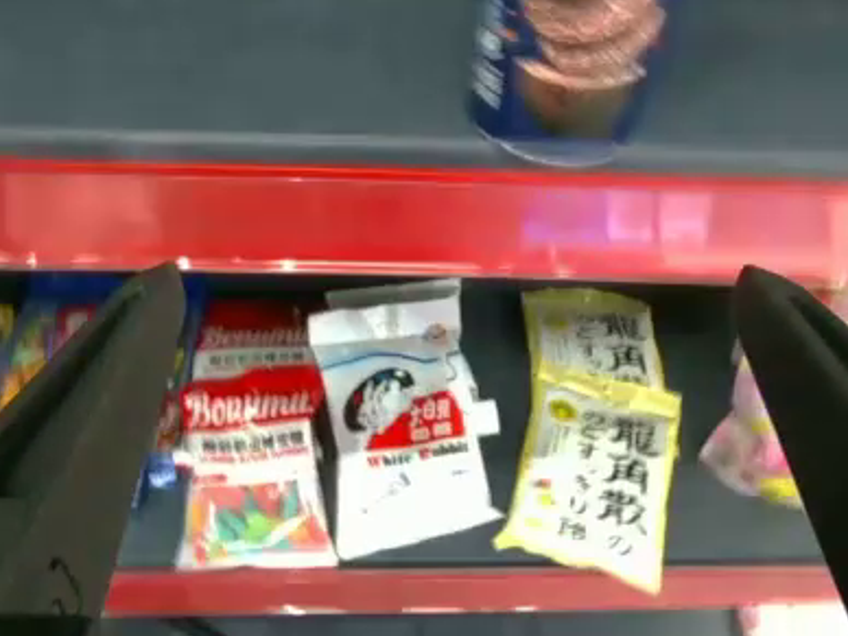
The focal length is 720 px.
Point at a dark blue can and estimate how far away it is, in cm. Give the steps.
Position in the image: (580, 29)
Edge pixels: (480, 16), (654, 48)
Size in the image = sqrt((654 - 480)**2 + (48 - 16)**2) = 177 px
True size ~ 5.7 cm
Distance = focal length * true size / size in the image = 720 * 5.7 / 177 = 23.2 cm
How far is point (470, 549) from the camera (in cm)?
59.0
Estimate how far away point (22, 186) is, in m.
0.25
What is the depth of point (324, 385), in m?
0.63
